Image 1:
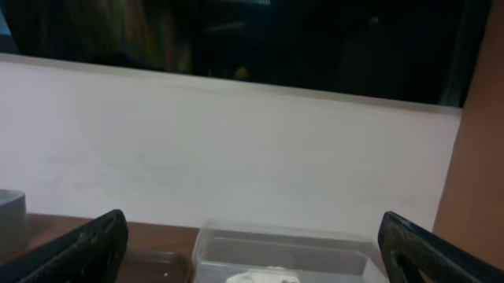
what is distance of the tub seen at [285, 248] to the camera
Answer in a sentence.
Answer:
The z-distance from the camera to the tub seen at [285, 248] is 48.5 centimeters.
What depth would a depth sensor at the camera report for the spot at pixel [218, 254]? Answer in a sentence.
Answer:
From the lens, the spot at pixel [218, 254] is about 47.7 centimeters away.
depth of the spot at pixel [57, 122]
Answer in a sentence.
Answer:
Measured from the camera, the spot at pixel [57, 122] is 59.7 centimeters away.
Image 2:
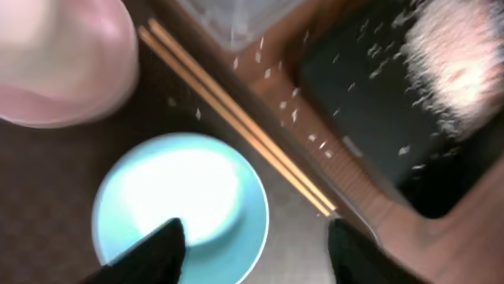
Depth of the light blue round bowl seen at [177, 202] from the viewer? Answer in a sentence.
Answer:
From the lens, the light blue round bowl seen at [177, 202] is about 22.3 centimeters away.
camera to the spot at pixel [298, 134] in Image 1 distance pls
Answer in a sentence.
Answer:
The distance from the camera to the spot at pixel [298, 134] in Image 1 is 62.8 centimeters.
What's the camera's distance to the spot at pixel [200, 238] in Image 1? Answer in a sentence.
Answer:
The depth of the spot at pixel [200, 238] in Image 1 is 40.6 centimeters.
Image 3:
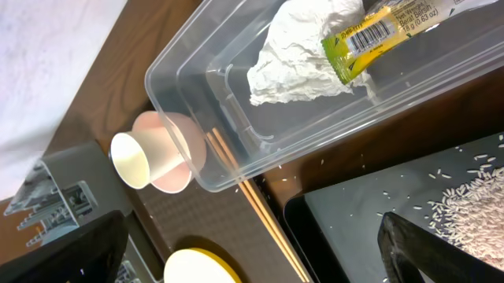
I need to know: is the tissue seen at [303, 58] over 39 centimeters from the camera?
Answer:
no
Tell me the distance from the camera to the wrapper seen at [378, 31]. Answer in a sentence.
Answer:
The camera sees the wrapper seen at [378, 31] at a depth of 18.8 centimeters.
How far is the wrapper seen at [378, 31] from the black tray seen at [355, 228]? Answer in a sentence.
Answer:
The direct distance between the wrapper seen at [378, 31] and the black tray seen at [355, 228] works out to 20.6 centimeters.
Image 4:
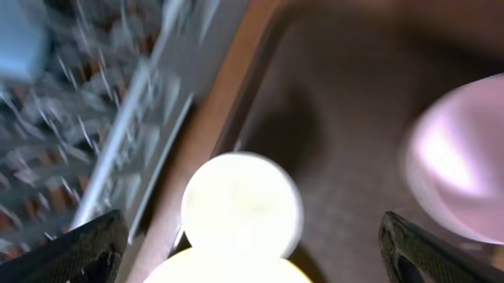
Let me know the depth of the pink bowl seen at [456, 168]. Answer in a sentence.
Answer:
The depth of the pink bowl seen at [456, 168] is 22.1 centimeters.
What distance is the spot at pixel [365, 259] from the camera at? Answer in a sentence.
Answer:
Relative to the camera, the spot at pixel [365, 259] sits at a depth of 23.4 centimeters.
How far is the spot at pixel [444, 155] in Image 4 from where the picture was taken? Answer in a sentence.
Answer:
The spot at pixel [444, 155] in Image 4 lies at roughly 22.2 centimeters from the camera.
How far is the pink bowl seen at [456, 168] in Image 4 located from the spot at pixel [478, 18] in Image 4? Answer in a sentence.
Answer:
Measured in 3D, the distance from the pink bowl seen at [456, 168] in Image 4 to the spot at pixel [478, 18] in Image 4 is 13.3 centimeters.
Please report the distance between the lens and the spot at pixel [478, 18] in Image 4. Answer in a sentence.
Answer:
Judging by eye, the spot at pixel [478, 18] in Image 4 is 22.2 centimeters from the camera.
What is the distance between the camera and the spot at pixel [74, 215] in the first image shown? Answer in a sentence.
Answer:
The camera depth at the spot at pixel [74, 215] in the first image shown is 63.0 centimeters.
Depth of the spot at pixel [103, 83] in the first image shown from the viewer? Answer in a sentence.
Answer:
In camera coordinates, the spot at pixel [103, 83] in the first image shown has a depth of 59.0 centimeters.
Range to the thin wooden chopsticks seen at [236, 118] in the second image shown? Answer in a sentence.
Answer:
Along the camera's viewing axis, the thin wooden chopsticks seen at [236, 118] in the second image shown is 23.6 centimeters out.
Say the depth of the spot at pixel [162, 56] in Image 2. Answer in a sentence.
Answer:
The camera depth at the spot at pixel [162, 56] in Image 2 is 23.4 centimeters.
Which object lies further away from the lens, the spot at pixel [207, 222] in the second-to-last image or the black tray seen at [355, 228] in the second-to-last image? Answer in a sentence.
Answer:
Comparing how far the spot at pixel [207, 222] in the second-to-last image and the black tray seen at [355, 228] in the second-to-last image are from the camera, the farther is the spot at pixel [207, 222] in the second-to-last image.
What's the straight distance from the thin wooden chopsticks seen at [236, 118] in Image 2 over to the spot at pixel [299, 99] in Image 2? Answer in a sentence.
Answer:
The actual distance between the thin wooden chopsticks seen at [236, 118] in Image 2 and the spot at pixel [299, 99] in Image 2 is close to 6.7 centimeters.
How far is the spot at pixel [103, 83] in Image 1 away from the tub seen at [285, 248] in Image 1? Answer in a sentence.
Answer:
The estimated distance from the tub seen at [285, 248] in Image 1 to the spot at pixel [103, 83] in Image 1 is 53.8 centimeters.
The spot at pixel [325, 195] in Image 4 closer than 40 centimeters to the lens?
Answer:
yes
